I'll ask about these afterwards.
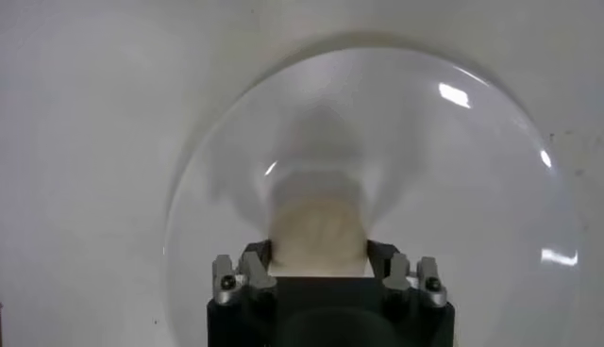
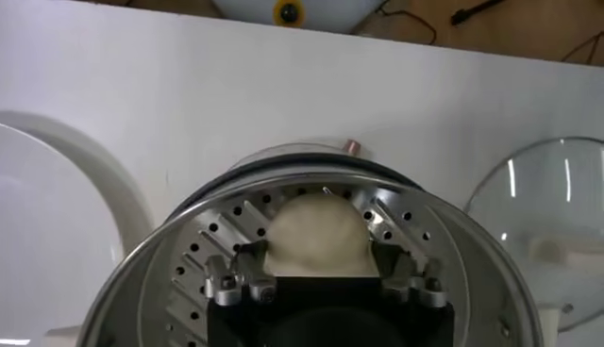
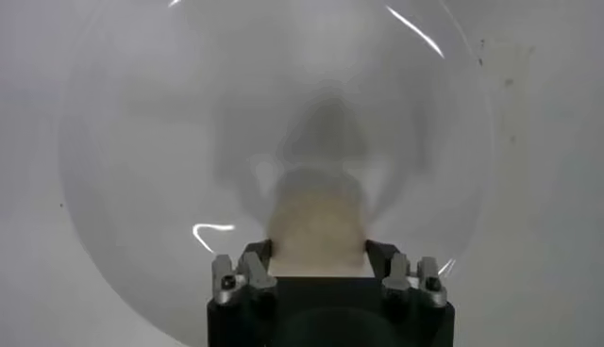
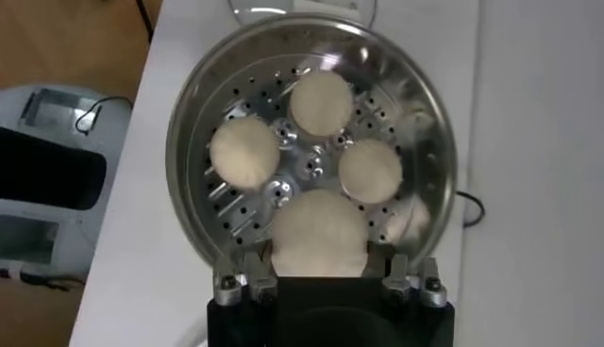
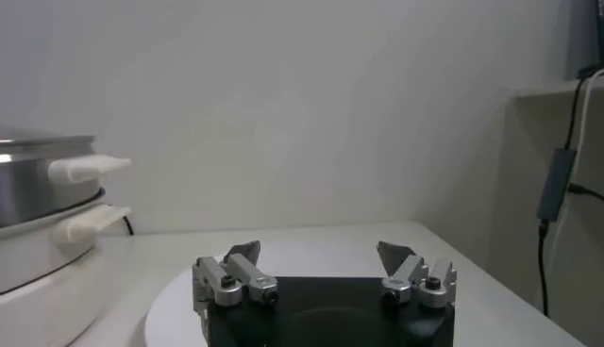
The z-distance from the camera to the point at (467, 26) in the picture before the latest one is 62.0 cm.
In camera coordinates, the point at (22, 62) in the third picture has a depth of 22.4 cm.
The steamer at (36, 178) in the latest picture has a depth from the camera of 28.0 cm.
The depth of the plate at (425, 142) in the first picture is 24.3 cm.
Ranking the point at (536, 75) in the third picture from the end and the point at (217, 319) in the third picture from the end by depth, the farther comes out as the point at (536, 75) in the third picture from the end.
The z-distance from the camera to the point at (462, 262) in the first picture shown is 25.3 cm.
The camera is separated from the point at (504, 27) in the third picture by 25.1 cm.
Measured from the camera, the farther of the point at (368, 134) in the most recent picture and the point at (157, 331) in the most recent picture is the point at (368, 134) in the most recent picture.
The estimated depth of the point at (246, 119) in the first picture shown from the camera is 22.6 cm.
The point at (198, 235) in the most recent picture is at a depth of 65.5 cm.
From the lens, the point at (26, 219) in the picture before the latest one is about 85.3 cm away.
